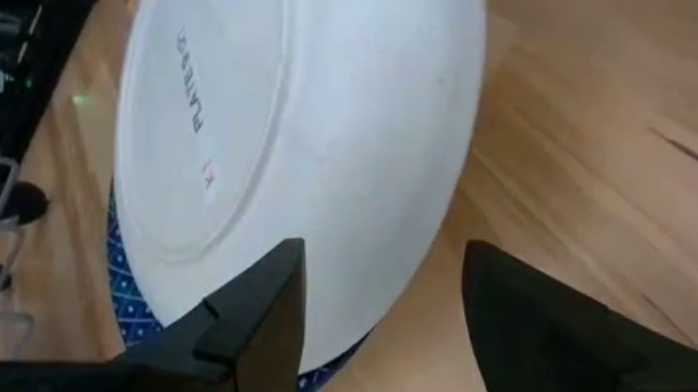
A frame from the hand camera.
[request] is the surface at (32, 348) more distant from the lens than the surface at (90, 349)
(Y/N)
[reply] Y
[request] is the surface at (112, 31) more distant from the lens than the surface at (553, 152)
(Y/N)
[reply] Y
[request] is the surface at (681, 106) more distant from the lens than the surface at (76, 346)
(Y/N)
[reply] N
